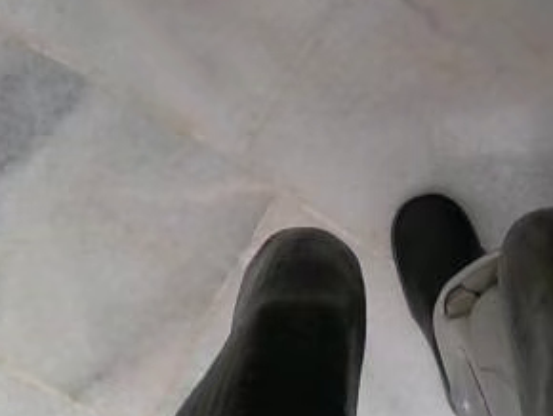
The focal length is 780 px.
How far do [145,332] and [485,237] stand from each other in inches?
11.87

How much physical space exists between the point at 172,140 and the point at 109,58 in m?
0.086

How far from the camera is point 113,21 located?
2.220 ft

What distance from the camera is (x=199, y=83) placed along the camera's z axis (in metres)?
0.668

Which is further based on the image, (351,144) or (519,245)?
(351,144)

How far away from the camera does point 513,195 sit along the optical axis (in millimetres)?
635

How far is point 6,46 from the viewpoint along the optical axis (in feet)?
2.267

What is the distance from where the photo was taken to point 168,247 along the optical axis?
0.680 metres

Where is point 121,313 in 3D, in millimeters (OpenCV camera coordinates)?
(-131, 91, 689)

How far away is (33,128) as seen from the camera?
69.1cm

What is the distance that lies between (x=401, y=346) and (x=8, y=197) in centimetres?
35.8

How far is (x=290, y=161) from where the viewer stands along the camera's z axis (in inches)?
26.03

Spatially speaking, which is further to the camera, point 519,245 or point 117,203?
point 117,203

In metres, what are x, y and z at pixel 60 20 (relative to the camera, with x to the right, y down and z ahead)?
(-0.179, -0.157, 0.683)

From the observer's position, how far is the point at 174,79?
2.203 ft

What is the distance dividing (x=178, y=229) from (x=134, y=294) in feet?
0.223
